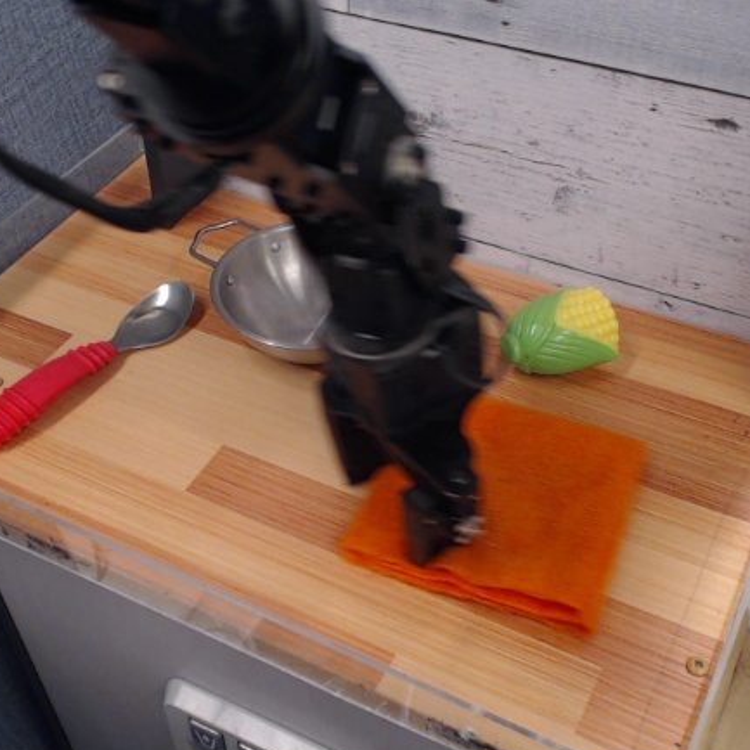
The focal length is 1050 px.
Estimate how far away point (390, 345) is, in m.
0.356
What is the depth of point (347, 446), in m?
0.447
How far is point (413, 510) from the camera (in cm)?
39.2
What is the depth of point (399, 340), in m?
0.357
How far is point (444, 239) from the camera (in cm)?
35.0
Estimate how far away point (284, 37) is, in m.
0.231
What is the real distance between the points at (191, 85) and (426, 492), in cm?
19.2
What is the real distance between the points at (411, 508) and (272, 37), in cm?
20.6
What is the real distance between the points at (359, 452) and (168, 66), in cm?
24.4
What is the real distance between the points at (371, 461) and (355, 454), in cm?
1.1
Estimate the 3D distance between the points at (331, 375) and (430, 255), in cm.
10.6
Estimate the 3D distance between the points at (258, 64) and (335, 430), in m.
0.231
